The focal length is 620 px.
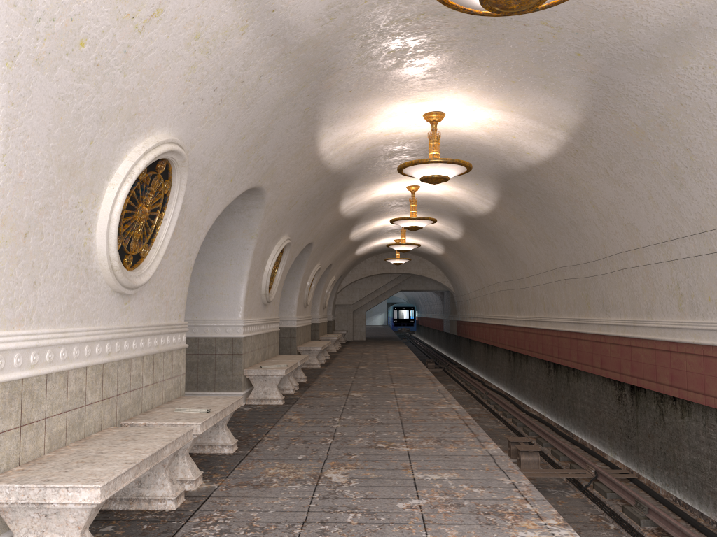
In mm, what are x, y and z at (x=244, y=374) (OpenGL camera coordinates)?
(-1644, -1533, -8973)

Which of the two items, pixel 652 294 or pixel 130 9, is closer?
pixel 130 9

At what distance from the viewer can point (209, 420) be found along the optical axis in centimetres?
491

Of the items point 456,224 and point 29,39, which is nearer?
point 29,39

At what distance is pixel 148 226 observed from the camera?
487 centimetres

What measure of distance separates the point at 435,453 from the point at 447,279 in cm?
2184

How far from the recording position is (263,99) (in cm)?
567

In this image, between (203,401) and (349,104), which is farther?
(349,104)

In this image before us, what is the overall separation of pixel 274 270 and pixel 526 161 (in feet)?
14.7

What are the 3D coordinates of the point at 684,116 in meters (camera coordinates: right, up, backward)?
(3.03, 1.42, -5.78)

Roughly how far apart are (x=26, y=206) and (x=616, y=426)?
29.9 ft

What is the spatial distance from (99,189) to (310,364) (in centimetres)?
1135

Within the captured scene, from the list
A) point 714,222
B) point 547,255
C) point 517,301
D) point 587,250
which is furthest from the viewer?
point 517,301

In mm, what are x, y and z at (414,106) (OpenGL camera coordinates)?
(729, 2097, -8035)

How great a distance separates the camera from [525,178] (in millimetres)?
10161

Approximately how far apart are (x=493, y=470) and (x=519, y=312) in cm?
1106

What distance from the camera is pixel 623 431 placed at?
946cm

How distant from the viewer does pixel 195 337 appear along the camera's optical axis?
8956mm

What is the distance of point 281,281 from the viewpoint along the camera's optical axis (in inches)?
471

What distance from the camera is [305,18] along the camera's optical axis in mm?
4862

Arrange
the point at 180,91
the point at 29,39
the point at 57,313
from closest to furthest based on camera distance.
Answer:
1. the point at 29,39
2. the point at 57,313
3. the point at 180,91

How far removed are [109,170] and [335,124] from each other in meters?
4.04

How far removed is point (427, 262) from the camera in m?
27.5
